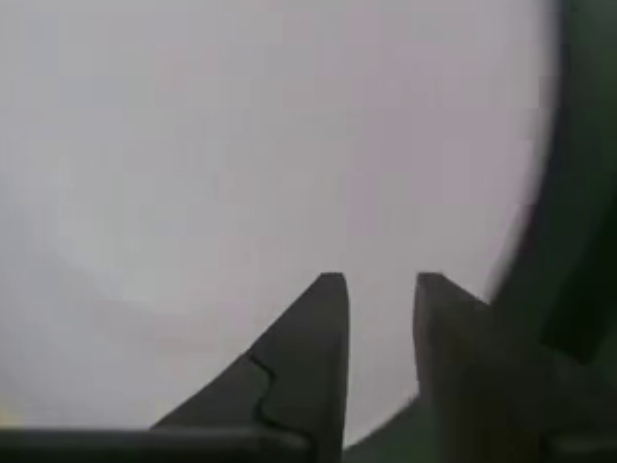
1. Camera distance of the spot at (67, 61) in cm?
24.2 centimeters
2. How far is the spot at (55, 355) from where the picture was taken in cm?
24.0 centimeters
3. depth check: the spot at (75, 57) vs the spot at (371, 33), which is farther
the spot at (75, 57)
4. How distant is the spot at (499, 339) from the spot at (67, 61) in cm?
21.5 centimeters
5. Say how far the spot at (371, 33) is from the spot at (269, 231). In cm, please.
7.1 centimeters
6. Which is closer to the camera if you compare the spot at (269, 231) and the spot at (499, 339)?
the spot at (499, 339)
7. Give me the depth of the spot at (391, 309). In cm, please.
19.2 centimeters
